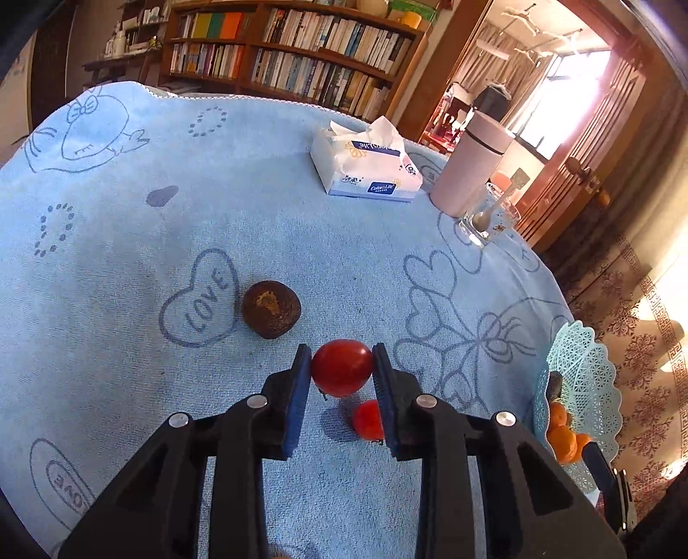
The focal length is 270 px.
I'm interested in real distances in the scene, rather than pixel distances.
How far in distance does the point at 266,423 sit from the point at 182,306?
4.95 inches

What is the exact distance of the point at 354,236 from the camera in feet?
0.84

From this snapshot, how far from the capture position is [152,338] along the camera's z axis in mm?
139

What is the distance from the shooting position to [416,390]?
0.288 ft

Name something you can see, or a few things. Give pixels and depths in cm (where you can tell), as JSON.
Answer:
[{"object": "pink flask", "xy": [471, 172], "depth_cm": 30.3}, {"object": "tissue box", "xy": [366, 166], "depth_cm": 27.1}, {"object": "spoon", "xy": [486, 219], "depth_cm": 33.4}, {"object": "red tomato", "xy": [342, 370], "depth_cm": 11.4}, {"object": "pale green lattice basket", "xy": [589, 379]}, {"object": "dark brown round fruit", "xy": [271, 308], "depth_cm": 16.4}]

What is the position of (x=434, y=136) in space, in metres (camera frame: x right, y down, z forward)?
(1.012, -1.591, 2.418)

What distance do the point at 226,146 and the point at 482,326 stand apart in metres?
0.36

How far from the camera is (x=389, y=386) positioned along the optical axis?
0.09 metres

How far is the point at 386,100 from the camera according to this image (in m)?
0.92

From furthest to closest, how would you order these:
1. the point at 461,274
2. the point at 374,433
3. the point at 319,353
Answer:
the point at 461,274 → the point at 374,433 → the point at 319,353

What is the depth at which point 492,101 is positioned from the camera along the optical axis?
9.776ft

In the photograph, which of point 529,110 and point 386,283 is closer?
point 386,283

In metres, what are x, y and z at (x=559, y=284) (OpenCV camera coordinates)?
(0.880, 0.003, 0.802)

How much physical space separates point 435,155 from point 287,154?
0.957ft

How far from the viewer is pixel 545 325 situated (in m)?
0.29

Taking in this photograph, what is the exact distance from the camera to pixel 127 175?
0.20 m

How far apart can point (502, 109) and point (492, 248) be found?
14.745ft

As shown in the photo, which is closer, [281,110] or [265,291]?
[265,291]
